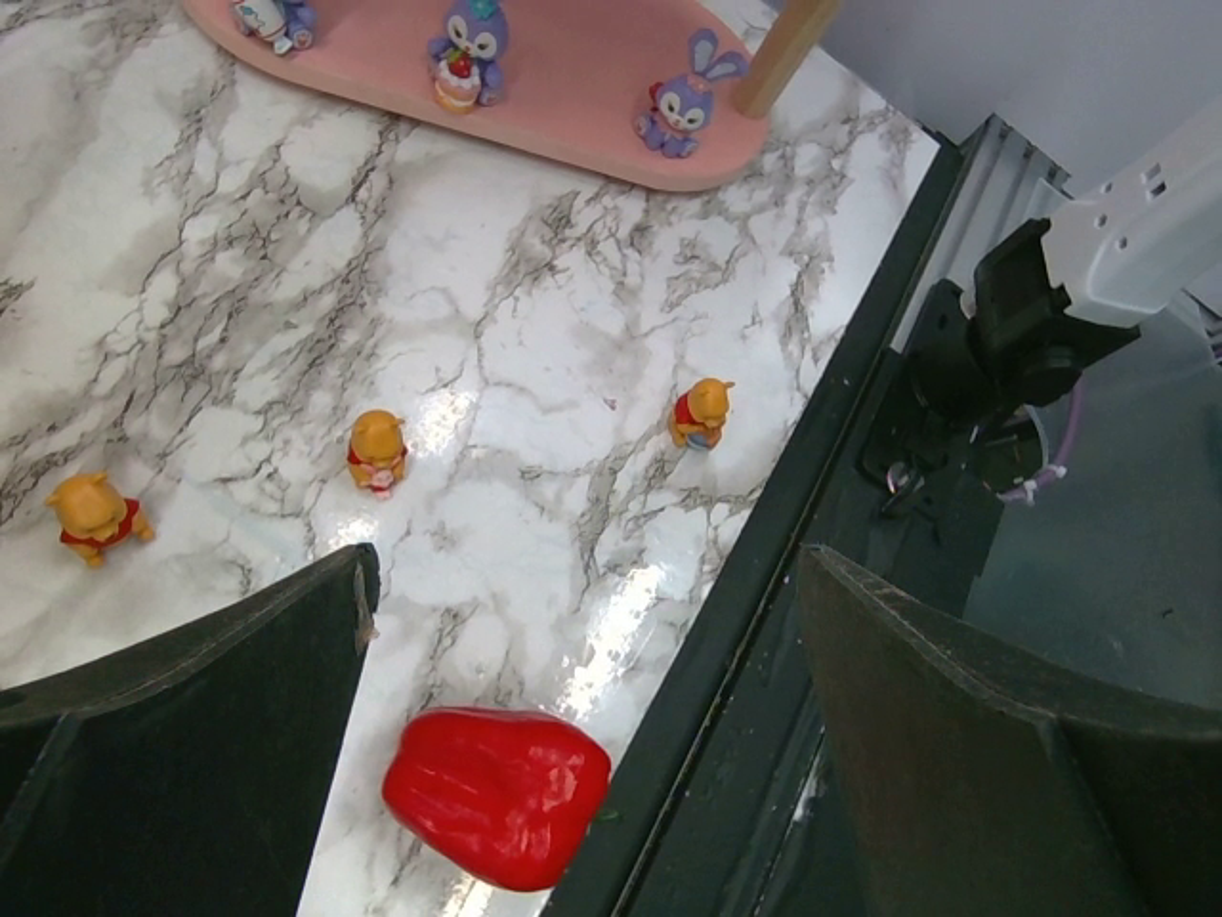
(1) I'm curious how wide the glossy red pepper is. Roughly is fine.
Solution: Approximately 9 centimetres.
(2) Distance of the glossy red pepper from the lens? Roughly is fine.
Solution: Approximately 30 centimetres.
